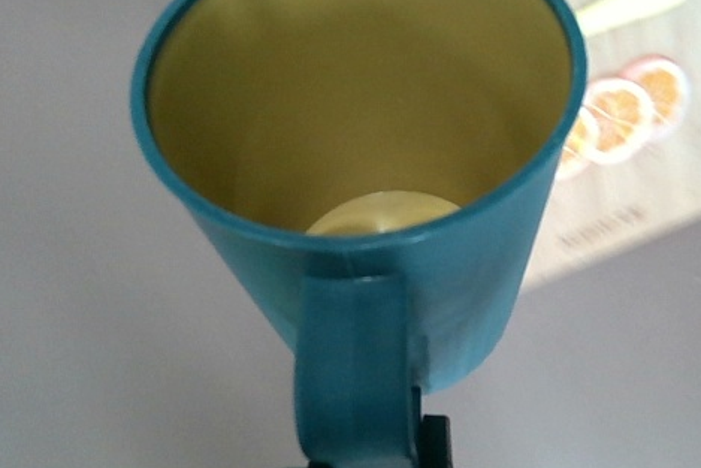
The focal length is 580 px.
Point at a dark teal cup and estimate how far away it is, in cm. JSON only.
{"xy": [356, 96], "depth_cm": 15.5}
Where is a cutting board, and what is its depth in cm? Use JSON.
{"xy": [609, 208], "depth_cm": 44.6}
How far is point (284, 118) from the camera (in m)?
0.151
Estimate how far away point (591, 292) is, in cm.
49.1
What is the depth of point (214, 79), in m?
0.128
